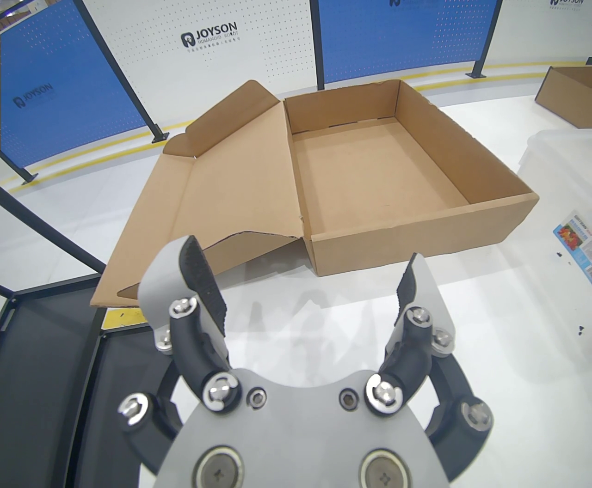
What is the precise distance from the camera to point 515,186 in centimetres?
20.2

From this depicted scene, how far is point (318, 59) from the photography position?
59.66 inches

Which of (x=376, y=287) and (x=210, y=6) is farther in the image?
(x=210, y=6)

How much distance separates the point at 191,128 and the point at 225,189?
18.9 cm

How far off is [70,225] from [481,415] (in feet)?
5.652

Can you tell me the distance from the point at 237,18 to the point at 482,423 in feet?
6.505

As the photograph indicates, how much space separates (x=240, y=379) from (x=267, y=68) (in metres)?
1.969

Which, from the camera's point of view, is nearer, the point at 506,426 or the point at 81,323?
the point at 506,426

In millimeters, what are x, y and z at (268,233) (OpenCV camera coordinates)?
(-22, -10, 191)

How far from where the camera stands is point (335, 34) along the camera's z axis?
143.5cm

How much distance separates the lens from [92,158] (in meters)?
1.637

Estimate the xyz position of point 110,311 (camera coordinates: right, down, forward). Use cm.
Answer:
(-41.8, 15.3, 48.5)

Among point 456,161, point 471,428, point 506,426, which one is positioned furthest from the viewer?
point 456,161

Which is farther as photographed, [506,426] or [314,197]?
[314,197]

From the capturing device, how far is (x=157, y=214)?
342mm

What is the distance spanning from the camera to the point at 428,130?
329 mm

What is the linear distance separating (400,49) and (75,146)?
2663mm

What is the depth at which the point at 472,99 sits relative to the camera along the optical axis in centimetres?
146.8

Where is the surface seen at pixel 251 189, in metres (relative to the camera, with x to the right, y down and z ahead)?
(-0.054, -0.072, 0.287)

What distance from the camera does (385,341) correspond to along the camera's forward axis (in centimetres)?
20.2

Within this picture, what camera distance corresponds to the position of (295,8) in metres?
1.314

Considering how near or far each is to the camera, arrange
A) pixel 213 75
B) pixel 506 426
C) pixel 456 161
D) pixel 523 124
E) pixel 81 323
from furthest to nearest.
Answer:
pixel 213 75
pixel 81 323
pixel 523 124
pixel 456 161
pixel 506 426

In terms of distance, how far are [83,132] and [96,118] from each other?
0.597 feet
